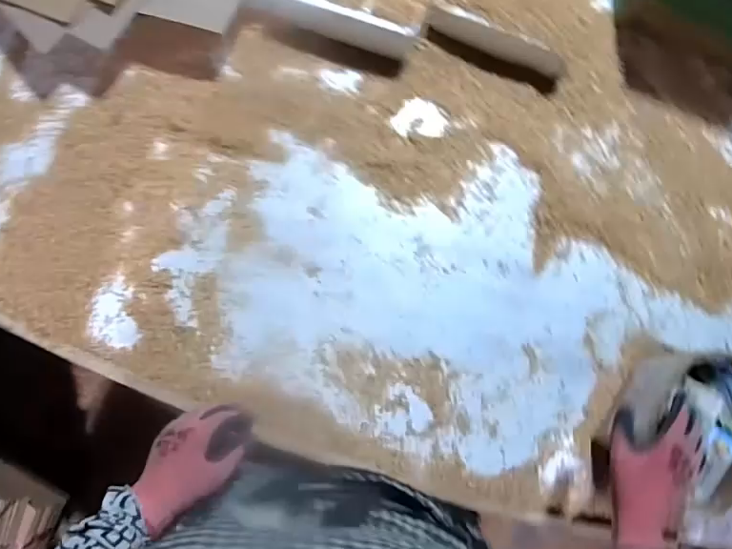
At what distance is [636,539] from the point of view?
0.431 meters

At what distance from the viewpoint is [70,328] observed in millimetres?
617

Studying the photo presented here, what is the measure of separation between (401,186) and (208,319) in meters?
0.272

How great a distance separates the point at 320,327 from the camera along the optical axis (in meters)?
0.651

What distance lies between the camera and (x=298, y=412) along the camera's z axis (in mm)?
629

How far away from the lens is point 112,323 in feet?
2.075

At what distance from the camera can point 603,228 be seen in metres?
0.690

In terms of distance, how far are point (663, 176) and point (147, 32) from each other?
713mm

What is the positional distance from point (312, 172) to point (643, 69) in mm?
489

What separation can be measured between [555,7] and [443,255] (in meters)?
0.349

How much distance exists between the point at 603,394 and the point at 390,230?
0.330m

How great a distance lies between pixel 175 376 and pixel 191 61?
1.296 ft

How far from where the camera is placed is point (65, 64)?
678 millimetres

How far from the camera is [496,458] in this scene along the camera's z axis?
645mm

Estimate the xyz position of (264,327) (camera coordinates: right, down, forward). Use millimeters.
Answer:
(-112, 59, 644)

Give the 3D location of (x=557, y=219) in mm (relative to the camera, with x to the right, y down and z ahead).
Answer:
(237, -64, 691)

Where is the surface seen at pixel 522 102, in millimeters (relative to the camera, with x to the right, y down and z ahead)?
(205, -213, 705)

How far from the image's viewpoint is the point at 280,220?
0.669 meters
